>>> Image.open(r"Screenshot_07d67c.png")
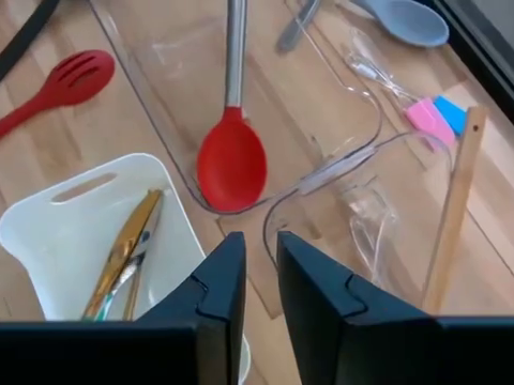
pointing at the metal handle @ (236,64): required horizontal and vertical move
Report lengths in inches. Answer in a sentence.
Move the gripper 0.4 in left and 2.0 in up.

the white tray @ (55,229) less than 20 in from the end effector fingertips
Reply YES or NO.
YES

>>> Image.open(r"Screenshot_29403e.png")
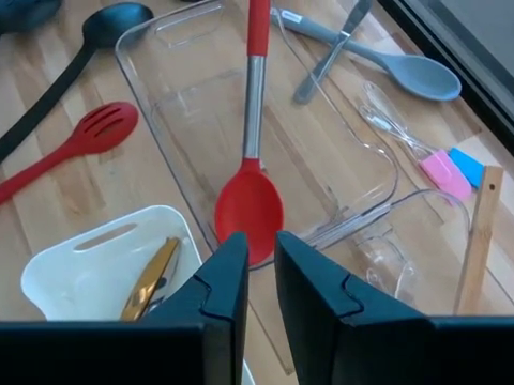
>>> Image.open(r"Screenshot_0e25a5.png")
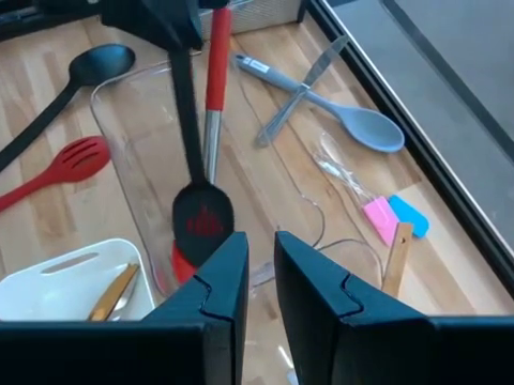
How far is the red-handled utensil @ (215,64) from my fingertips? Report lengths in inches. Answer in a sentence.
Distance is 11.1 in.

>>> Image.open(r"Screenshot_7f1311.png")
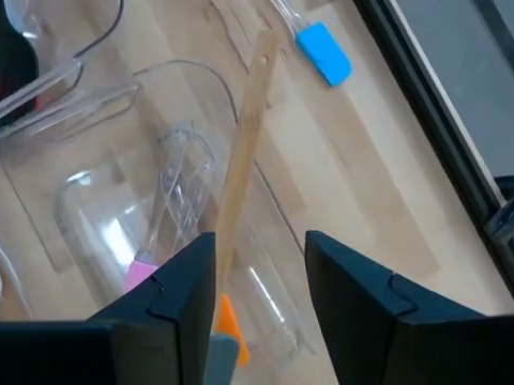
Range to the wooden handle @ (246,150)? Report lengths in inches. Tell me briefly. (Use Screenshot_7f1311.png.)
Maybe 8.7 in.

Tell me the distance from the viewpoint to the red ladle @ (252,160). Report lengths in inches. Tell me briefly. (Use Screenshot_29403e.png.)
Close to 14.6 in.

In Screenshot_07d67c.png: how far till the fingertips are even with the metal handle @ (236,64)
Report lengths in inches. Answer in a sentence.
That'd be 10.8 in.

